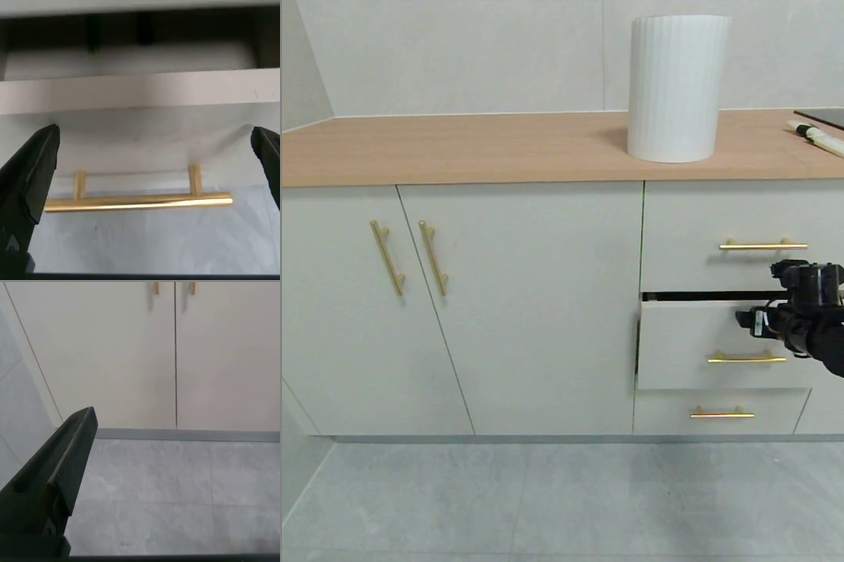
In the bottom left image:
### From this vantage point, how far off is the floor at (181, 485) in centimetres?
82.9

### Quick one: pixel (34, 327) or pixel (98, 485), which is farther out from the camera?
pixel (98, 485)

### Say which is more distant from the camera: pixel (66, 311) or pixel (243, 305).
pixel (66, 311)

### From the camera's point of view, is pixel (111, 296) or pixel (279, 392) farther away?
pixel (279, 392)

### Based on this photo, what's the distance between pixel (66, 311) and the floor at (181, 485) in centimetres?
60.7

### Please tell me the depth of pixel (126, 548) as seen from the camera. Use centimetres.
69.7

